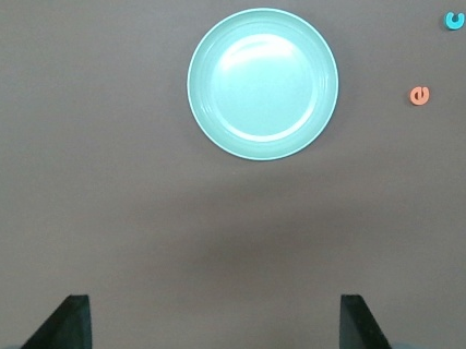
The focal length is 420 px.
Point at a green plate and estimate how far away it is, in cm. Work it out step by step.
Position in the image: (263, 69)
Edge pixels: (263, 9), (263, 159)
Size in pixels = 159 - 9 = 150 px
Actual size ≈ 19.7 cm
Distance from the camera = focal length * actual size / size in pixels = 420 * 19.7 / 150 = 55.2 cm
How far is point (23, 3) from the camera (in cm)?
56.6
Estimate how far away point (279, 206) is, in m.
0.600
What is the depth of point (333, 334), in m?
0.625
